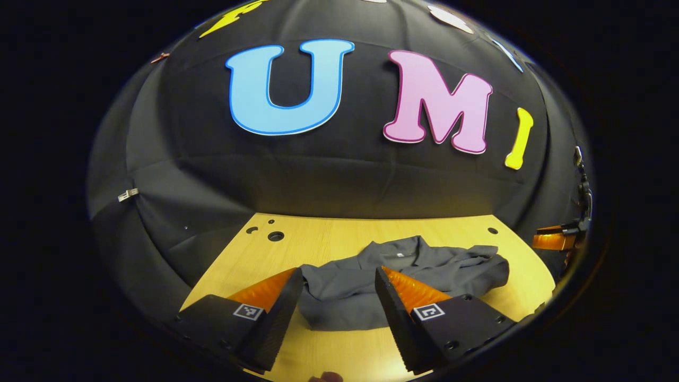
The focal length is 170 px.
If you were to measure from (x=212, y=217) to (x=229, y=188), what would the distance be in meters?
0.175

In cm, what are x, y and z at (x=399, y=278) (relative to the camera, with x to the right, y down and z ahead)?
(5.1, 8.0, 12.0)

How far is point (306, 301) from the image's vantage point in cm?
28.0

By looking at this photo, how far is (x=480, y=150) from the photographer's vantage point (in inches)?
14.72

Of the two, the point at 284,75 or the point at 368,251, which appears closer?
the point at 284,75

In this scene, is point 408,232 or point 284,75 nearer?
point 284,75

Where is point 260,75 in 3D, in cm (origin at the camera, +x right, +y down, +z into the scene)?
(-19.0, -32.6, 28.0)

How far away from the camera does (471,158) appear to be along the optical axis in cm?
39.0

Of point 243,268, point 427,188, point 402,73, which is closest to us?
point 402,73

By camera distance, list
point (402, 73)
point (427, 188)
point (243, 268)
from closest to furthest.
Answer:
point (402, 73) < point (243, 268) < point (427, 188)

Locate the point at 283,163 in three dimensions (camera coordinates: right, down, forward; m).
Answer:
(-0.150, -0.096, 0.433)

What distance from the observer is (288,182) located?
0.481m

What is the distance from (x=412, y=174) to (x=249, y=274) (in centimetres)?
52.9

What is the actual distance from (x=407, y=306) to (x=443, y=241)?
1.626ft

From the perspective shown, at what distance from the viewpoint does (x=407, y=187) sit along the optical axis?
477 mm

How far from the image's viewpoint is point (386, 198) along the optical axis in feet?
1.678

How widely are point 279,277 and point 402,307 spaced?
0.102m

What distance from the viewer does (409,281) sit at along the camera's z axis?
112 mm

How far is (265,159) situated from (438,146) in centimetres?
47.4

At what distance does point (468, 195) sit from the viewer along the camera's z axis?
18.82 inches

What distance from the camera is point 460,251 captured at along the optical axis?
15.63 inches

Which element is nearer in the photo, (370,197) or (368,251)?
(368,251)

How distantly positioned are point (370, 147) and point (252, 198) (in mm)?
425
